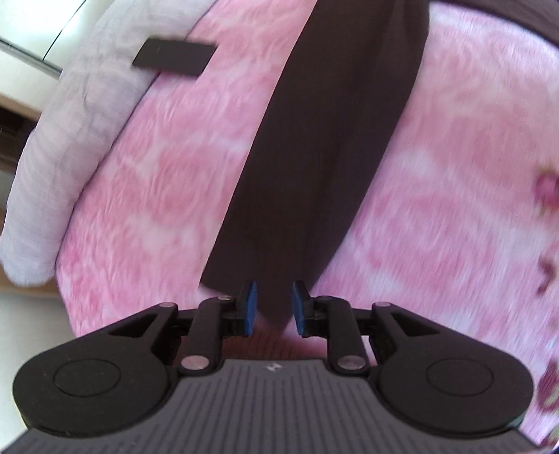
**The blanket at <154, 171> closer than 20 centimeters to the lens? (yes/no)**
No.

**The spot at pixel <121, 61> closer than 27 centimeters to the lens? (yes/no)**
No.

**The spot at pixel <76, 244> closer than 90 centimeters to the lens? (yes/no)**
Yes.

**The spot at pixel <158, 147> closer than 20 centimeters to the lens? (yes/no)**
No.

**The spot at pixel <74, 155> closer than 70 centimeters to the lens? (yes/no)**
Yes.

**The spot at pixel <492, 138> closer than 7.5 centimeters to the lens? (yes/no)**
No.

